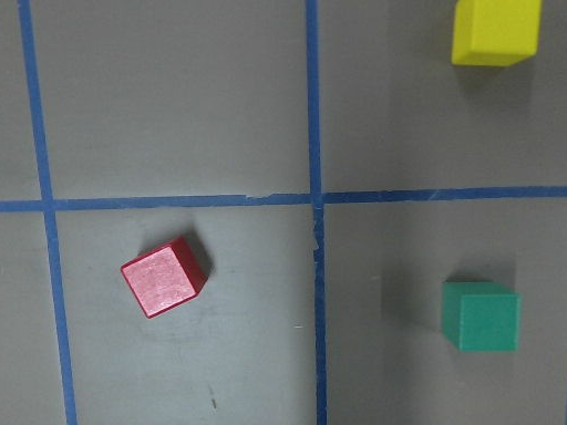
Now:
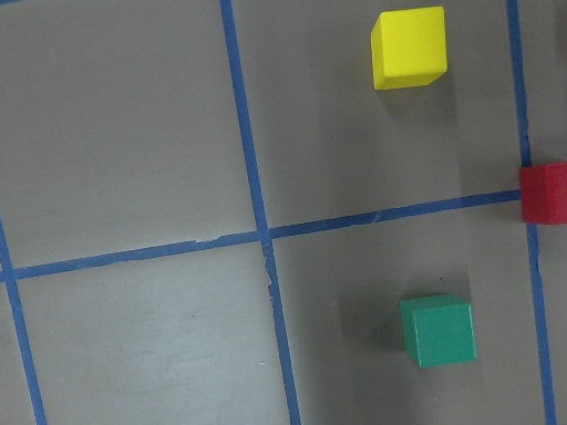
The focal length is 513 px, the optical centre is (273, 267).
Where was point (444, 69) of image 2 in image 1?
[533, 51]
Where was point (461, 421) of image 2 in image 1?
[483, 407]
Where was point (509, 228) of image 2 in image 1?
[565, 224]
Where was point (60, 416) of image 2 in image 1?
[85, 355]
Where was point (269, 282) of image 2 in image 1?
[315, 247]
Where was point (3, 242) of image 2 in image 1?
[47, 171]
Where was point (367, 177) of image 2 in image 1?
[430, 153]
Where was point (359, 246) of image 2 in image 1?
[411, 222]
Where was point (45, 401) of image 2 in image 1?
[72, 338]
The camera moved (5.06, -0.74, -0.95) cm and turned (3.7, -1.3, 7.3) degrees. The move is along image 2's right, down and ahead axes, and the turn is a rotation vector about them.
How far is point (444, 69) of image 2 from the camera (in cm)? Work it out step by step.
In image 1: (533, 51)
Lens distortion: small
With the camera's turn undone = (533, 51) rotated by (-3.7, 1.3, -7.3) degrees = (513, 56)
Disparity in x = 513 - 444 = 69 px
Pixels from centre = 513 - 273 = 240 px
Depth = (focal length * move right - pixels from centre * move ahead) / disparity = (513 * 5.06 - 240 * (-0.95)) / 69 = (2595.78 - (-228)) / 69 = 2823.78 / 69 = 40.9 cm
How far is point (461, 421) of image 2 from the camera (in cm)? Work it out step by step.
In image 1: (483, 407)
Lens distortion: small
With the camera's turn undone = (483, 407) rotated by (-3.7, 1.3, -7.3) degrees = (519, 415)
Disparity in x = 519 - 461 = 58 px
Pixels from centre = 519 - 273 = 246 px
Depth = (focal length * move right - pixels from centre * move ahead) / disparity = (513 * 5.06 - 246 * (-0.95)) / 58 = (2595.78 - (-233.7)) / 58 = 2829.48 / 58 = 48.8 cm
